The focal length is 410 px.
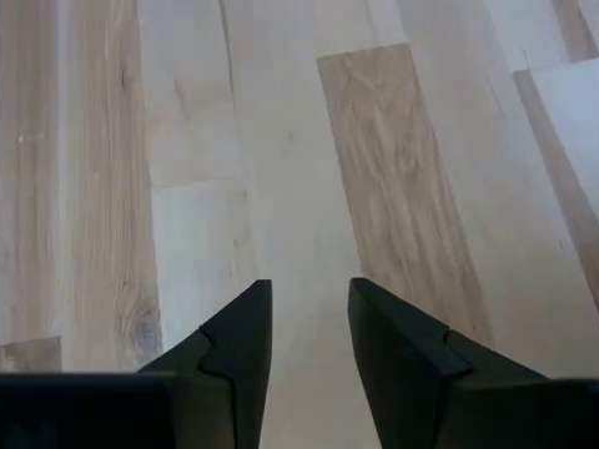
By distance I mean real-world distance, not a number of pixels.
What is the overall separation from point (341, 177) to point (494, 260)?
0.243ft

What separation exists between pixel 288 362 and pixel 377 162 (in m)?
0.096

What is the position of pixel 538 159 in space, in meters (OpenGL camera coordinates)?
(0.107, 0.030, -0.188)

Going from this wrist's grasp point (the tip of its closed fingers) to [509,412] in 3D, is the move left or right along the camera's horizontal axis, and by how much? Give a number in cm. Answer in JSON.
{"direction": "right", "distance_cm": 2.0}

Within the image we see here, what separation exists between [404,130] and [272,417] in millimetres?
138

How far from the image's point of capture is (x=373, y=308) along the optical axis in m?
0.086

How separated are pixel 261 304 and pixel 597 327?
153 mm

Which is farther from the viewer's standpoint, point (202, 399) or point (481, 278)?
point (481, 278)

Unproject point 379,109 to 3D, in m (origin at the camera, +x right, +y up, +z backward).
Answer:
(0.038, 0.055, -0.195)

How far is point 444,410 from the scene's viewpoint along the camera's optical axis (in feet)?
0.195

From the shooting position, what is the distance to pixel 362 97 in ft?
0.644

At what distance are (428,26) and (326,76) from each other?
0.194ft

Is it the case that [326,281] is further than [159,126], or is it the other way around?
[159,126]

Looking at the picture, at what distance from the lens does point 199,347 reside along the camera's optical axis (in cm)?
6.7

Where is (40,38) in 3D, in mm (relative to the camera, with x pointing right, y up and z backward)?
(-138, 100, -207)

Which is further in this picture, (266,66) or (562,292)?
(266,66)

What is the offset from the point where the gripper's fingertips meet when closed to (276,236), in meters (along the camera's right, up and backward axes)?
(-0.014, 0.015, -0.068)

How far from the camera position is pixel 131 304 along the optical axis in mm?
170

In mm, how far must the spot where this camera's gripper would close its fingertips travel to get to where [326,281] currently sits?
63

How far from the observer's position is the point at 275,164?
0.187 meters

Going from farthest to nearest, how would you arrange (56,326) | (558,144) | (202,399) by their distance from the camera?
(558,144) > (56,326) > (202,399)

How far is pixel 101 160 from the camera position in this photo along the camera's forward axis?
0.617 feet

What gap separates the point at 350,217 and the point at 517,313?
78mm

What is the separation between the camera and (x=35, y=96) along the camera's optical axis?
19.7 cm

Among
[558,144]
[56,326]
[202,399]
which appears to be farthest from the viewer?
[558,144]

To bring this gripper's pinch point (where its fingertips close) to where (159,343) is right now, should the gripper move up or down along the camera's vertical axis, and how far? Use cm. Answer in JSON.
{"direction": "down", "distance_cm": 3.0}

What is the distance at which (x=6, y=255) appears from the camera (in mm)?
175
